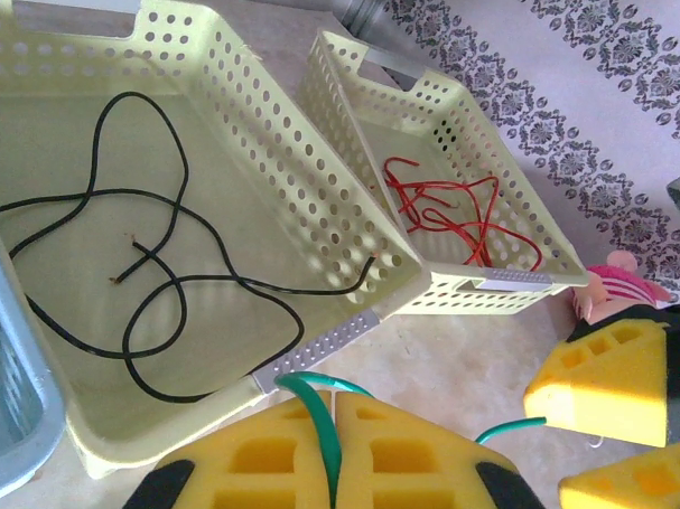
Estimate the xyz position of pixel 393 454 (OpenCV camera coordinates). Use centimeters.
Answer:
(0.9, 3.3, 7.2)

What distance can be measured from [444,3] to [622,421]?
0.647 metres

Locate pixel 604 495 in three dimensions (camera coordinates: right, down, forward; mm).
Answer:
(81, 74, 135)

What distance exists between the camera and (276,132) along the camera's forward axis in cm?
33.7

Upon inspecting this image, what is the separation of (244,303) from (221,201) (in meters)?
0.090

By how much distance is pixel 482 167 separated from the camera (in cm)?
49.7

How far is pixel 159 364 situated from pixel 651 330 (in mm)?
239

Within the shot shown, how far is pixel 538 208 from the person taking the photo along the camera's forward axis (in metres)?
0.435

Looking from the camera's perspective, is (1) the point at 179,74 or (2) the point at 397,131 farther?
(2) the point at 397,131

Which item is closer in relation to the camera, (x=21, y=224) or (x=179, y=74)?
(x=21, y=224)

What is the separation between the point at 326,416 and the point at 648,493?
0.115 meters

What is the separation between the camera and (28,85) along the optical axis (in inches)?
11.84

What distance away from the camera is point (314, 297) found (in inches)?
12.91

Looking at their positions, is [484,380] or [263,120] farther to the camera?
[484,380]

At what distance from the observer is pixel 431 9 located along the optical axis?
67.0cm

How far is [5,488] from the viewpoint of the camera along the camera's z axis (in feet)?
0.403

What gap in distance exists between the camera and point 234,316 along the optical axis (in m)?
0.287
